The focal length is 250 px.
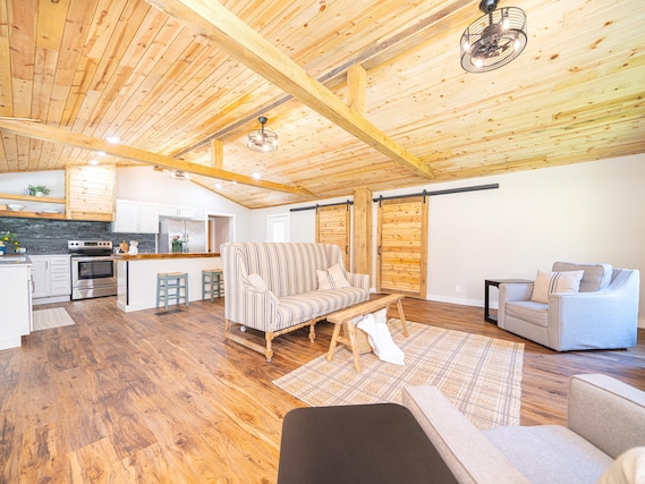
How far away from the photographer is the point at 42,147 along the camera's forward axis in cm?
412

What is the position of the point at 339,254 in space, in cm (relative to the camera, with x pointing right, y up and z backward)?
(30, -21, -431)

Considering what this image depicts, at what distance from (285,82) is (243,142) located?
3151 millimetres

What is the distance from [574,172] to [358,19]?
12.8 feet

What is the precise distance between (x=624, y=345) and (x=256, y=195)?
24.4ft

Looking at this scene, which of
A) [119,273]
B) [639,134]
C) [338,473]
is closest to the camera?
[338,473]

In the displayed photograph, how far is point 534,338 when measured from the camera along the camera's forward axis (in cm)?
282

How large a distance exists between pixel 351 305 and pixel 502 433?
2714 millimetres

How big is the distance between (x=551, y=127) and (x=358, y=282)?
3210 millimetres

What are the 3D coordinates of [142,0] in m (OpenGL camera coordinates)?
(-1.23, 1.66, -1.77)

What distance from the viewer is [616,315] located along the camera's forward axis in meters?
2.61

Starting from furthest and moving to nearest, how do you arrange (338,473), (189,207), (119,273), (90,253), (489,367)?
(189,207) → (90,253) → (119,273) → (489,367) → (338,473)

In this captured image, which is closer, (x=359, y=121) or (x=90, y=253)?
(x=359, y=121)

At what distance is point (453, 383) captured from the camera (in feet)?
6.72

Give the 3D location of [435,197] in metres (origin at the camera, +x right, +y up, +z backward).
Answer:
(2.27, 0.88, -5.01)

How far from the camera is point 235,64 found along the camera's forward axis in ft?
8.55

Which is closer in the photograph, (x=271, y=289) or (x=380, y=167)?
(x=271, y=289)

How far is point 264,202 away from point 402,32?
6.16 metres

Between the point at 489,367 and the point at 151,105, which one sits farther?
the point at 151,105

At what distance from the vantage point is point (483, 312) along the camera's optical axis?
4.11 metres

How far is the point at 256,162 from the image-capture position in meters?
5.53

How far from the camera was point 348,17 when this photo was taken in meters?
2.13

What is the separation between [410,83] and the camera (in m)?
2.91
